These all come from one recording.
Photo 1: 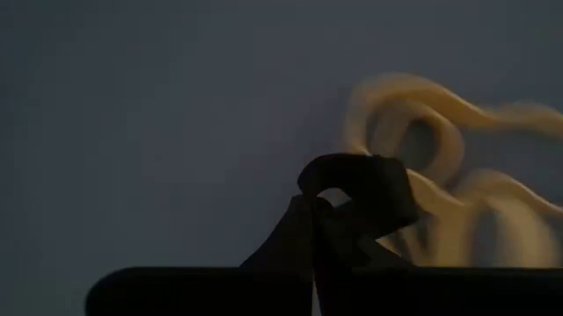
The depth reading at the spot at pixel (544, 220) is 13.6 centimeters.
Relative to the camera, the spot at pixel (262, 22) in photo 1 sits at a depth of 15.5 centimeters.
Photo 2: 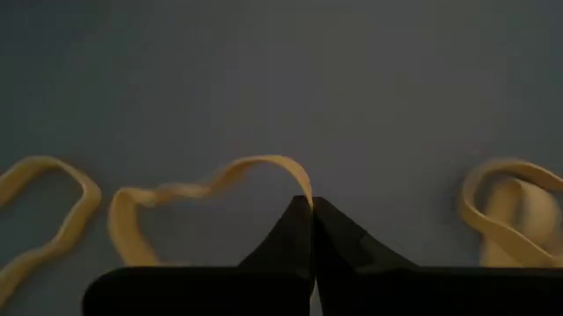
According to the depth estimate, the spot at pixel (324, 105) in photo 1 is 15.2 centimeters from the camera.
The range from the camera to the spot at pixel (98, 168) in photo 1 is 16.2 centimeters.
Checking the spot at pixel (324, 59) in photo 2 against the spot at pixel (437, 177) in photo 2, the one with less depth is the spot at pixel (437, 177) in photo 2.
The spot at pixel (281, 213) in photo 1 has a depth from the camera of 15.3 centimeters.
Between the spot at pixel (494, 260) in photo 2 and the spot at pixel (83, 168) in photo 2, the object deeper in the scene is the spot at pixel (83, 168) in photo 2.
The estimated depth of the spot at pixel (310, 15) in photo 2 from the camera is 25.3 centimeters.
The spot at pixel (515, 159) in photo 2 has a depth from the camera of 19.9 centimeters.
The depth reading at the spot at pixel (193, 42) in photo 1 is 15.8 centimeters.
